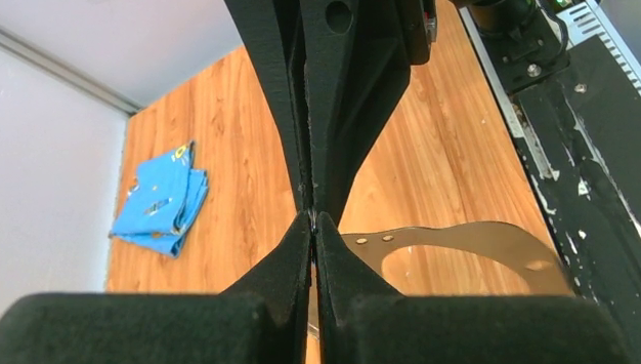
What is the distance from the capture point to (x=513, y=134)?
0.468 metres

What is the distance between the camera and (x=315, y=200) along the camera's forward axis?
15.4 centimetres

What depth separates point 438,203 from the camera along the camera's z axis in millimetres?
490

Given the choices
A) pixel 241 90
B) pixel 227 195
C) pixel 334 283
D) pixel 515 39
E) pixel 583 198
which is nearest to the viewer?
pixel 334 283

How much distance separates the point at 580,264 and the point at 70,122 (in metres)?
0.896

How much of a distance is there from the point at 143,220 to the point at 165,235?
6.4 cm

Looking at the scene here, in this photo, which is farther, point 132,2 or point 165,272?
point 132,2

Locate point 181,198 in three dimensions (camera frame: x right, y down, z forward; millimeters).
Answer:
(-228, 27, 727)

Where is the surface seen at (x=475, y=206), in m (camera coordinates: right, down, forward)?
(0.162, 0.025, 0.464)

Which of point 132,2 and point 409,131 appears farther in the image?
point 132,2

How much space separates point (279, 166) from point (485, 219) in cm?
30.9

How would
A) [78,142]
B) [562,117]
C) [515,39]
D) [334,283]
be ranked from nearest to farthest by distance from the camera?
[334,283], [562,117], [515,39], [78,142]

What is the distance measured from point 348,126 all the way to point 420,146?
386 mm

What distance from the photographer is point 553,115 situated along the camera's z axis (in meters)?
0.451

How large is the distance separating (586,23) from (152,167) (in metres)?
0.709

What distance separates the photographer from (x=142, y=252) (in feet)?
2.501

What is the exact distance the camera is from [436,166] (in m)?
0.506

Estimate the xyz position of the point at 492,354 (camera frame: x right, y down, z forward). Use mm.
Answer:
(12, 12, 33)

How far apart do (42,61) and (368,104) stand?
35.56 inches

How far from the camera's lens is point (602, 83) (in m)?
0.432

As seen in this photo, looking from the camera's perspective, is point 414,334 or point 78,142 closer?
point 414,334

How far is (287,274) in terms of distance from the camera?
93 mm

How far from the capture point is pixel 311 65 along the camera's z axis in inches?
5.36
